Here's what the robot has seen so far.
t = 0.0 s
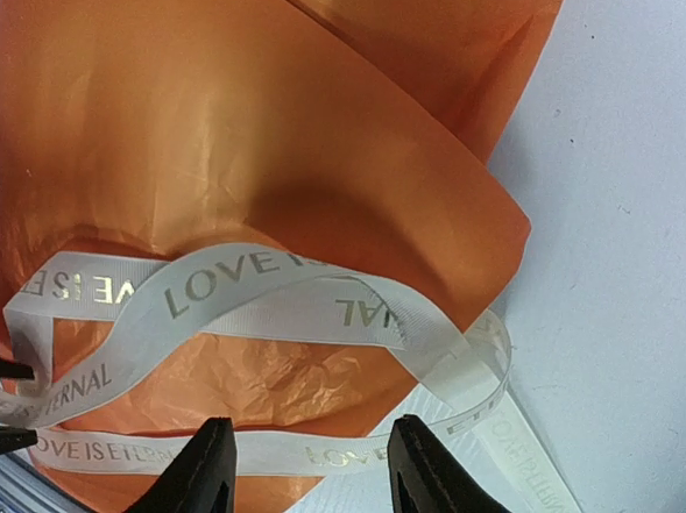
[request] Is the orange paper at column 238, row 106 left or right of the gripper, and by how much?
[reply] Roughly 2.2 cm left for the orange paper at column 238, row 106.
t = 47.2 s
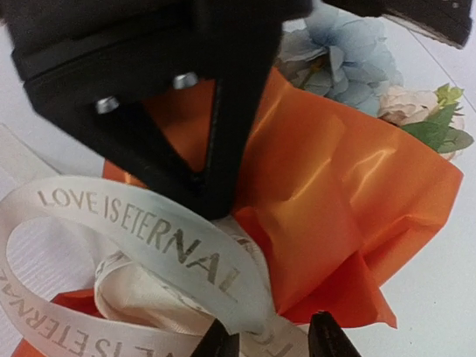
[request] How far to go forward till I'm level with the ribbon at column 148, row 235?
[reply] Roughly 1.1 cm.
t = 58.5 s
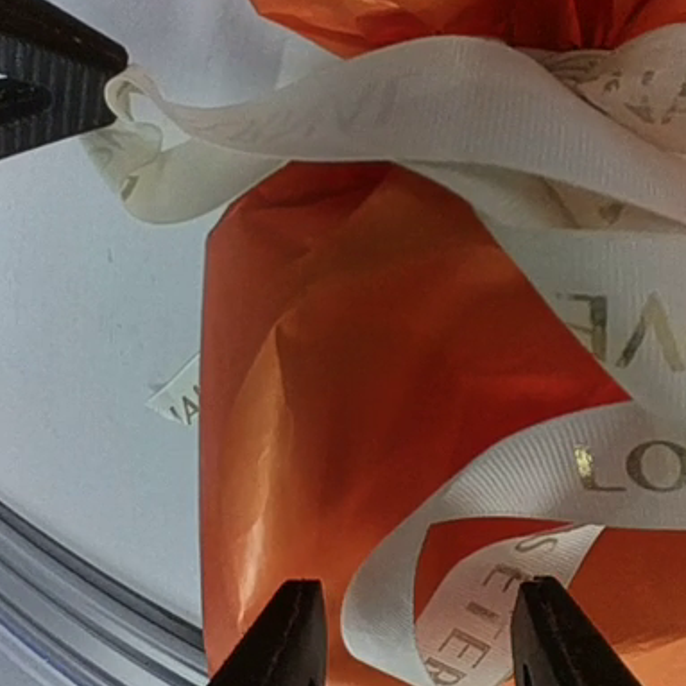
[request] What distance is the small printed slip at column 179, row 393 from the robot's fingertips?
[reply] I'd put it at 13.0 cm.
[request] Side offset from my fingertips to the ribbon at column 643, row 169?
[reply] My estimate is 2.6 cm right.
